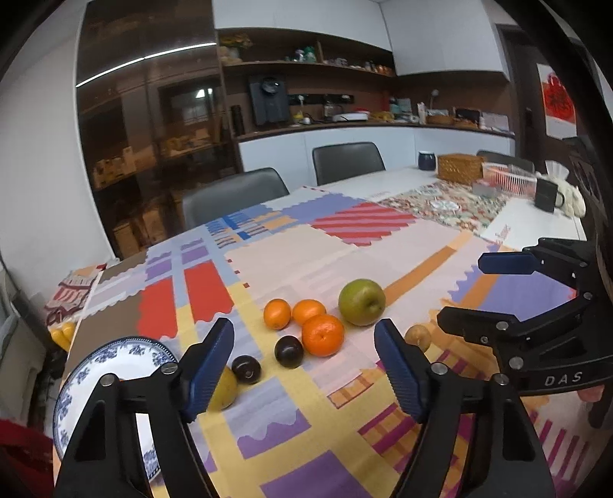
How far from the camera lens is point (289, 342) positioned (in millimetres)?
204

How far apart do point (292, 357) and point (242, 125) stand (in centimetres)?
146.2

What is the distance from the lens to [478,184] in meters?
0.555

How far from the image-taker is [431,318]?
0.227 m

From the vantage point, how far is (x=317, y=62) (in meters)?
1.268

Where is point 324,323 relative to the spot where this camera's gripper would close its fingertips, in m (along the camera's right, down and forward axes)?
(0.018, 0.021, 0.074)

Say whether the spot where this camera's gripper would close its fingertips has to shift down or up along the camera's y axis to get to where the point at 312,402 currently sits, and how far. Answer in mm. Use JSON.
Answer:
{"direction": "down", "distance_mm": 83}

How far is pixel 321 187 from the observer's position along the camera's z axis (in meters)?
0.796

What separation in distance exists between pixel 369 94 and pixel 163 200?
201.7cm

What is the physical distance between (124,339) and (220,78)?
51.68 inches

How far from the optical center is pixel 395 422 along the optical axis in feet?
0.461

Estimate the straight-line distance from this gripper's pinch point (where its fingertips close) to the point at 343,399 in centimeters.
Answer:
9.5

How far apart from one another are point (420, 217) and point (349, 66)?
6.527 ft

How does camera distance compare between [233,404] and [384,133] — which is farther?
[384,133]

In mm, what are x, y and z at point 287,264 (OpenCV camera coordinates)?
(-26, 7, 371)

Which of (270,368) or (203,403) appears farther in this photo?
(270,368)

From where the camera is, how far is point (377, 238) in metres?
0.404

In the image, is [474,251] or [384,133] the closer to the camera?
[474,251]

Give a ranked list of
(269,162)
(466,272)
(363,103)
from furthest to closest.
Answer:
1. (363,103)
2. (269,162)
3. (466,272)

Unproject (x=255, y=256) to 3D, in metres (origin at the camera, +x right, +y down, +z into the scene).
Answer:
(-0.086, -0.008, 0.415)

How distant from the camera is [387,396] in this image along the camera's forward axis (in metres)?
0.163

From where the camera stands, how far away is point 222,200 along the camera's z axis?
27.66 inches

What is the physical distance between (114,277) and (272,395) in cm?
51.6

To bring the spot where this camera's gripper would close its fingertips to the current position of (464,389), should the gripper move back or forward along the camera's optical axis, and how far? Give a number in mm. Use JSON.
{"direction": "back", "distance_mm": 72}

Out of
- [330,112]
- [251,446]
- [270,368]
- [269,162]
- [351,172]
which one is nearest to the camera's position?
[251,446]

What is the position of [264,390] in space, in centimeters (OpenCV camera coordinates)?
(-3.6, 11.6, 18.6)

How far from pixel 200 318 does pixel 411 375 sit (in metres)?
0.280
